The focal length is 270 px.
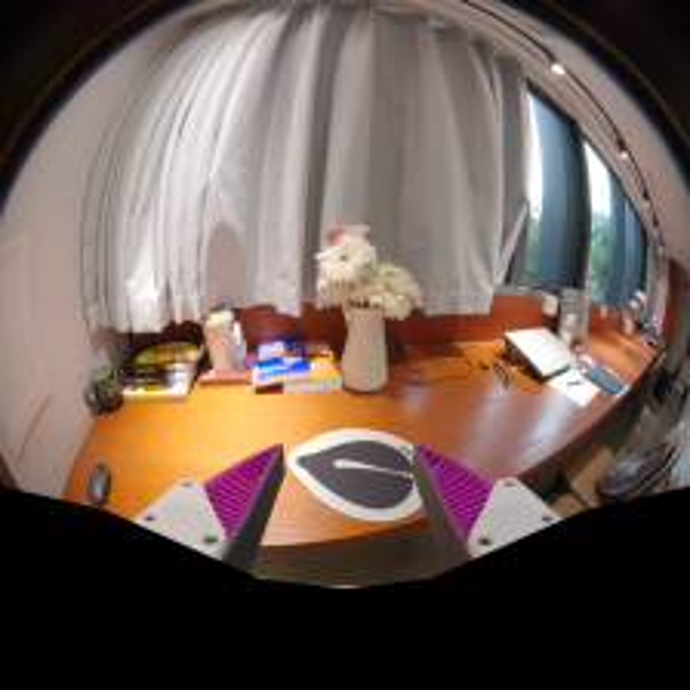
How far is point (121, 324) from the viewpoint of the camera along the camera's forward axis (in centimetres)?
46.8

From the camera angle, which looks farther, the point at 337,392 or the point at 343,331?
the point at 343,331

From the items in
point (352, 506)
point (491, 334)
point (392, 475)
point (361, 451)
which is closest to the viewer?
point (352, 506)

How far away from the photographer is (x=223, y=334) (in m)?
0.643

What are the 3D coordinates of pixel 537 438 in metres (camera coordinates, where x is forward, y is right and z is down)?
(0.492, 0.461, 0.228)

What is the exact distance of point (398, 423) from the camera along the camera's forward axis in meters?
0.567

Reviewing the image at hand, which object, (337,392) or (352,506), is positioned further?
(337,392)

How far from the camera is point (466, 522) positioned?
7.4 cm

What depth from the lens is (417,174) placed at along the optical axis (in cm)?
63.5

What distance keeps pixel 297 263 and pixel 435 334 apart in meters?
0.584

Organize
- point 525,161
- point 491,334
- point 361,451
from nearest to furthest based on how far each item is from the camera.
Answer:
point 361,451, point 525,161, point 491,334

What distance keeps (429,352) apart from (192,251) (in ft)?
2.558

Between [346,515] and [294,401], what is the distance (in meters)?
0.322

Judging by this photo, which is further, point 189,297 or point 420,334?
point 420,334

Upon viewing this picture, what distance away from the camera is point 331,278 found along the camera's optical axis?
0.520 metres

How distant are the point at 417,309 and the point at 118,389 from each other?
0.952 meters

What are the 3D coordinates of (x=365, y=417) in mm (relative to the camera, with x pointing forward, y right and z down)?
(585, 43, 163)

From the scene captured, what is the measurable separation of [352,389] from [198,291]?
45.1 cm

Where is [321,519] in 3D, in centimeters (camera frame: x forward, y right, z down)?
(35.0, -3.7, 26.9)

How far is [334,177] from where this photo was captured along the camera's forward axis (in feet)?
1.873

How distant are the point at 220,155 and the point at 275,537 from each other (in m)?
0.736

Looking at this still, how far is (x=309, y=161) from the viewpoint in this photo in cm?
51.1

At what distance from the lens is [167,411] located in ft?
1.765
